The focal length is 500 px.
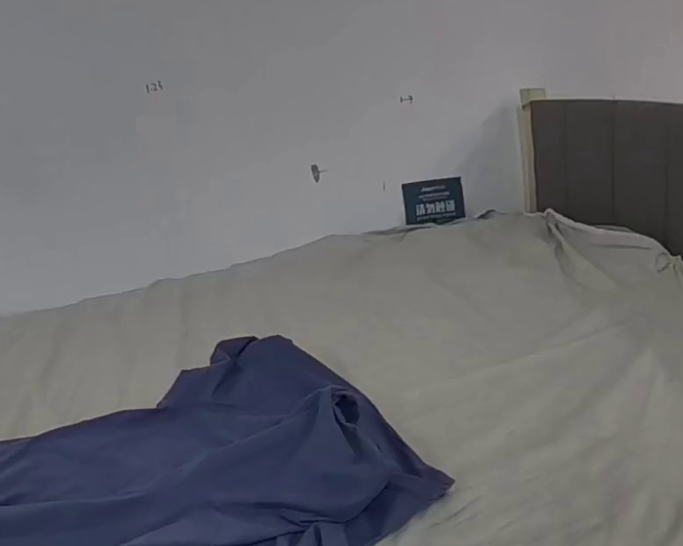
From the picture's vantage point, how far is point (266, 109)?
1.19 m

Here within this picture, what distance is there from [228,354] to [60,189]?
2.606ft

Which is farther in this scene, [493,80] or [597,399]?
[493,80]

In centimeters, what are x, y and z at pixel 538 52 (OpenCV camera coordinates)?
(60.2, -64.2, 134.7)

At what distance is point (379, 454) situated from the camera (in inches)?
16.22

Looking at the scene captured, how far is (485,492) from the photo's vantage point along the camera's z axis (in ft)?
1.29

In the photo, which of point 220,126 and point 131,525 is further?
point 220,126

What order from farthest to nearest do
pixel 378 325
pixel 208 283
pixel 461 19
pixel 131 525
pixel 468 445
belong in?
pixel 461 19
pixel 208 283
pixel 378 325
pixel 468 445
pixel 131 525

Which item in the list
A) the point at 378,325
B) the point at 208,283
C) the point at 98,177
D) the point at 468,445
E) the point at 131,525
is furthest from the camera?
the point at 98,177

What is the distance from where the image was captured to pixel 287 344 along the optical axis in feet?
1.96

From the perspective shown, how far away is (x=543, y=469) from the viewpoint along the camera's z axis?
1.353 ft

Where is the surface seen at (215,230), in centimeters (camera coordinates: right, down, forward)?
(-30.5, -10.9, 121.7)

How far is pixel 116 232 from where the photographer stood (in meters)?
1.15

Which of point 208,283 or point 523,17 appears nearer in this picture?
point 208,283

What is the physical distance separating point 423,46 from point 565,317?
0.86m

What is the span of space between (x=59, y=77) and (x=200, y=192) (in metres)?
0.45

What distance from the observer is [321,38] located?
3.892 feet

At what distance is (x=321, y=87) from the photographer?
1.22 metres

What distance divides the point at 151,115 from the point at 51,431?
857mm

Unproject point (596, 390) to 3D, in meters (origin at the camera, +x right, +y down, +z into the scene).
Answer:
(0.292, 0.110, 0.517)

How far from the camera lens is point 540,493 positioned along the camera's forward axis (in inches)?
15.15

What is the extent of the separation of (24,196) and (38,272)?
0.20 metres

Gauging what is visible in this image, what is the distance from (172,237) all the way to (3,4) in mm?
748
